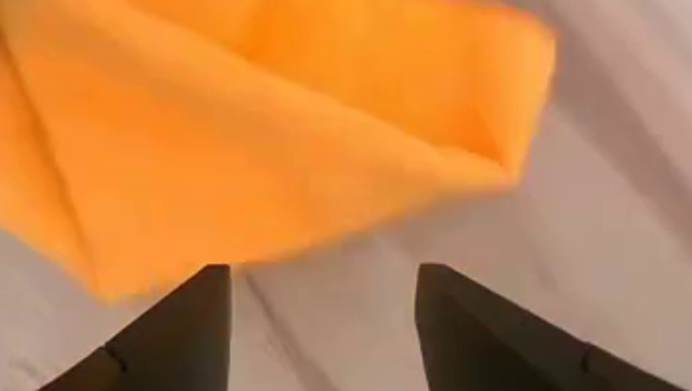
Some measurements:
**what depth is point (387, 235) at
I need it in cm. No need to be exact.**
It's 22 cm away.

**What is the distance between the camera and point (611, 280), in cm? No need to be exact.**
Looks like 23 cm.

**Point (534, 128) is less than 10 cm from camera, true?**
No

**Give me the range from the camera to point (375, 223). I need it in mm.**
About 217 mm from the camera.

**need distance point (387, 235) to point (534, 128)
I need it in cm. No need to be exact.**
About 6 cm.

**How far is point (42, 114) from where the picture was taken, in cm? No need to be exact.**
It's 19 cm away.

